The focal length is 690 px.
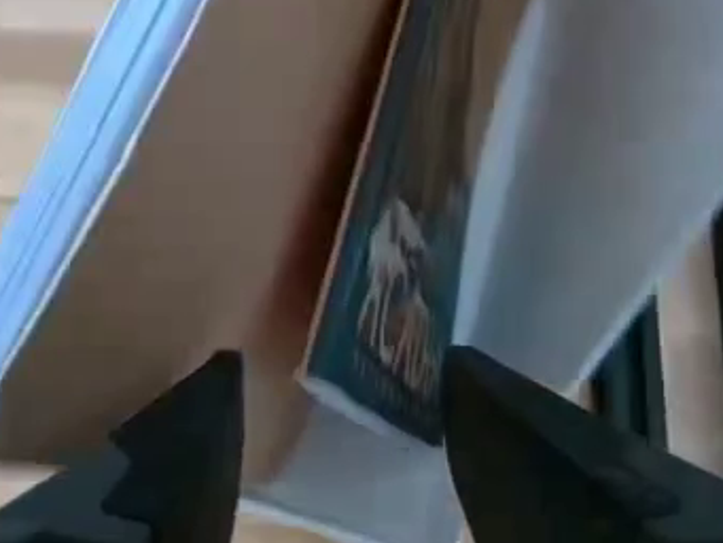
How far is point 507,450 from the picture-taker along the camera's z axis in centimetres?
8.5

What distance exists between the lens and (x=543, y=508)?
0.255 feet

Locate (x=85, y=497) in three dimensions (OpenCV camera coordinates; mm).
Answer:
(-25, 20, 59)

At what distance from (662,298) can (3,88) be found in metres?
0.310

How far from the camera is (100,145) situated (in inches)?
2.89

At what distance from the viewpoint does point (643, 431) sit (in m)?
0.272

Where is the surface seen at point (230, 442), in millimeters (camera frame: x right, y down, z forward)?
(-17, 21, 86)

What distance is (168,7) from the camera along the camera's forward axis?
0.242ft

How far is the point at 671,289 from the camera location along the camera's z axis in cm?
30.4

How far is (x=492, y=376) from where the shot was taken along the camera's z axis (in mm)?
97

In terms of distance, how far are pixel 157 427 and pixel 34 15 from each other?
1.037 feet

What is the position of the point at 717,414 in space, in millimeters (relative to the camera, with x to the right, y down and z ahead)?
(139, 56, 290)

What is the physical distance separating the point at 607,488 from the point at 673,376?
24.8 cm

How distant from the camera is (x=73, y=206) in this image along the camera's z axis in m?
0.073

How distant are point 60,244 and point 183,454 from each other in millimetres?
26

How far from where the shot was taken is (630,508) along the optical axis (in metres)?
0.064

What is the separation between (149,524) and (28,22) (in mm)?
333
